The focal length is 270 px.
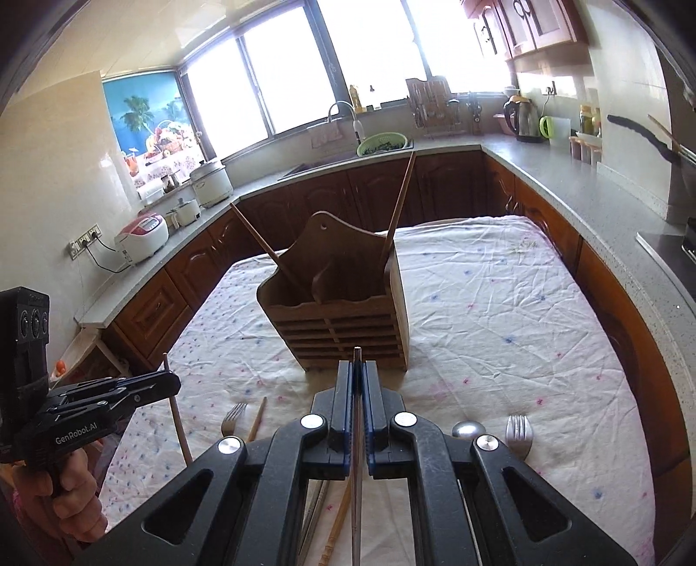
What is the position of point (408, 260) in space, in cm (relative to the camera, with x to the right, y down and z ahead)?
(10.4, -7.4, 50.1)

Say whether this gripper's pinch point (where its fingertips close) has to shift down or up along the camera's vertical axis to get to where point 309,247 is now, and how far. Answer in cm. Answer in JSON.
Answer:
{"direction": "up", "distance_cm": 9.5}

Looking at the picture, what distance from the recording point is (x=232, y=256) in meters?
1.463

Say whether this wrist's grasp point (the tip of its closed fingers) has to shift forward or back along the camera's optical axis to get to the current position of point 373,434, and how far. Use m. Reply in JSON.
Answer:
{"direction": "back", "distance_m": 0.056}

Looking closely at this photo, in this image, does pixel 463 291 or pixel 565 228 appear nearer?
pixel 463 291

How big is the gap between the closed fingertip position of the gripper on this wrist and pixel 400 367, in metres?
0.207

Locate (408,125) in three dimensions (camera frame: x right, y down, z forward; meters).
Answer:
(0.365, -1.159, 1.496)

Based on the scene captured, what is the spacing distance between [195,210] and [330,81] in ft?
4.500

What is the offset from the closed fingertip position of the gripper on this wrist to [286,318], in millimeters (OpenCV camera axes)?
(-76, -15, 164)

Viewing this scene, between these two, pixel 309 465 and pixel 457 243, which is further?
pixel 457 243

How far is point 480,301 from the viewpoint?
14.37 inches

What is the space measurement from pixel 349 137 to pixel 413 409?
185.5 cm

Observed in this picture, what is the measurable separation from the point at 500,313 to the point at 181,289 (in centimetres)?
129.5

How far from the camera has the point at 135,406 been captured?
0.129m

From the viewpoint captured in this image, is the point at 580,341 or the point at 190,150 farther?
the point at 190,150

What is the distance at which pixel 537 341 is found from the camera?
11.06 inches

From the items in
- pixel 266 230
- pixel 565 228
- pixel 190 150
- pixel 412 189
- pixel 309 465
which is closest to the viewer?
pixel 309 465

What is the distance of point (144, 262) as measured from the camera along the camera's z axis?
42.26 inches

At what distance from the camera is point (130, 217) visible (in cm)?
121.9

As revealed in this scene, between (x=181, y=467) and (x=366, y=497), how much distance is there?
10.27 inches

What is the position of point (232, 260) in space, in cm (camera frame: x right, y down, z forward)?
(-71.8, -23.0, 146.1)

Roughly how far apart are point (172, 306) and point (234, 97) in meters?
1.912

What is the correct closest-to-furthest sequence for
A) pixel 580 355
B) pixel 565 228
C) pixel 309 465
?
1. pixel 309 465
2. pixel 580 355
3. pixel 565 228

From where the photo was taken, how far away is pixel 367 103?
149.9 cm

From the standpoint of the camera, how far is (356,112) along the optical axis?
1.500 metres

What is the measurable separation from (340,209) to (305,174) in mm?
282

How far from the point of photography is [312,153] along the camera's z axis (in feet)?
5.788
